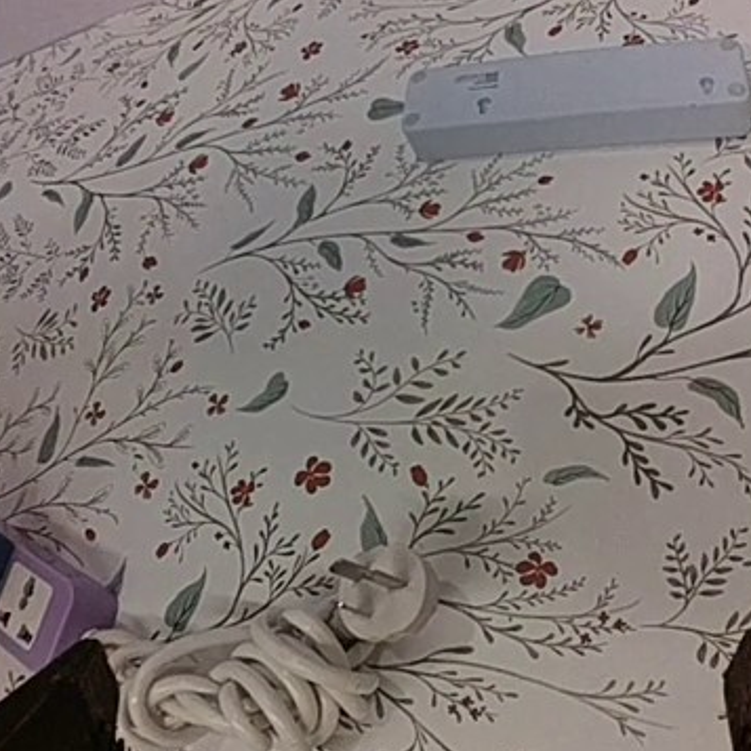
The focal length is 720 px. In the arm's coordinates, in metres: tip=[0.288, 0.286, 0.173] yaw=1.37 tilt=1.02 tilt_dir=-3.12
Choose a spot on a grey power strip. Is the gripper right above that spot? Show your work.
Grey power strip: pixel (577, 99)
Where the gripper would land: (579, 693)
Offset right in the image: about 0.035 m
Offset up in the image: about 0.249 m
Image right, in the arm's axes = (cos(yaw), sin(yaw)) = (cos(1.37), sin(1.37)) = (0.199, 0.980)
Image up, in the arm's axes = (-sin(yaw), cos(yaw)) = (-0.980, 0.199)
Move = offset right * image right + offset up * image up = 0.035 * (0.199, 0.980) + 0.249 * (-0.980, 0.199) = (-0.237, 0.084) m
Target = tip + move = (0.288, 0.286) + (-0.237, 0.084) = (0.051, 0.370) m
Distance to move = sqrt((-0.237)^2 + 0.084^2) = 0.251 m
Lined up (within 0.02 m)? 0.251 >= 0.02, so no
